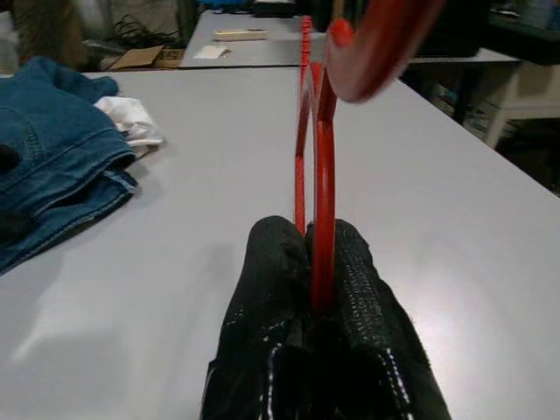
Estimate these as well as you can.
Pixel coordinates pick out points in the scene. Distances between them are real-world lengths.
| point <199, 209> → point <537, 396> length | 24.5 cm. |
| distance from camera to point <91, 388> | 17.3 cm. |
| estimated depth of point <58, 340> | 19.5 cm. |
| farther from lens, point <199, 209> or point <530, 185> | Point <530, 185>. |
| farther object (point <537, 396> | point <229, 190>) | Point <229, 190>. |
| point <176, 361> camera distance | 18.6 cm. |
